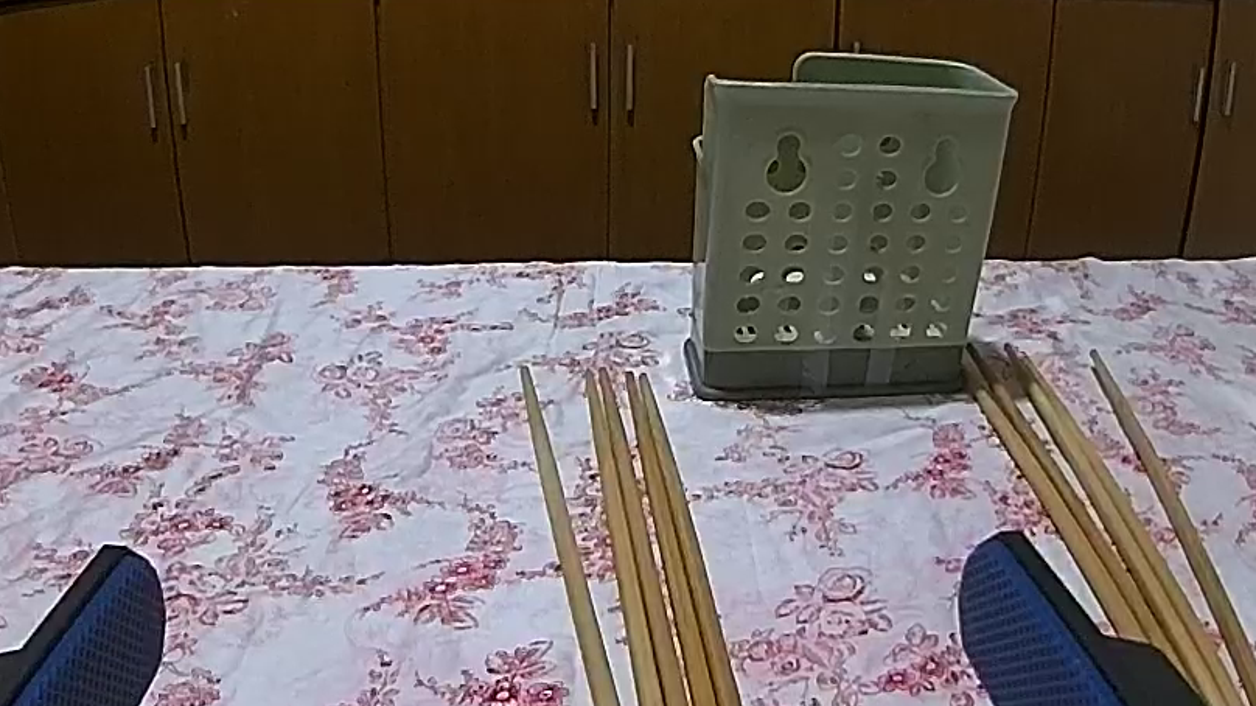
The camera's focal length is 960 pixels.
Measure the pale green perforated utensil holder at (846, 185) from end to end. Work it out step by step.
Real size ≈ 15.5 cm
Endpoints: (845, 395), (859, 56)
Size in the image = √((859 - 845)² + (395 - 56)²) = 339 px
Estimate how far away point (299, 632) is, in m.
0.283
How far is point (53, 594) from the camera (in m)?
0.288
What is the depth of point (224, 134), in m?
1.559
